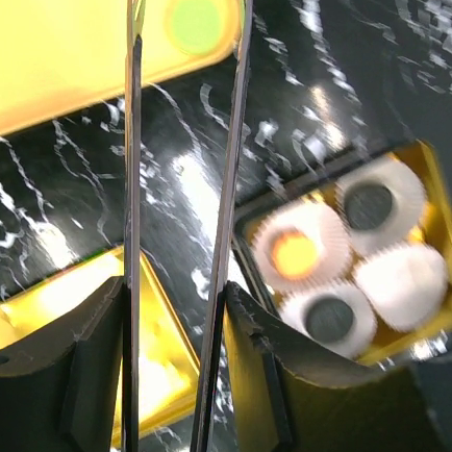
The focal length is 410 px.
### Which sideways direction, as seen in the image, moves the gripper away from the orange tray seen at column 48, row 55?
Right.

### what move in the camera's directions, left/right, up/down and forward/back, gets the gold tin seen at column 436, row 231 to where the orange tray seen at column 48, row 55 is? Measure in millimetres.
Left: 337 millimeters; up: 140 millimeters; back: 42 millimeters.

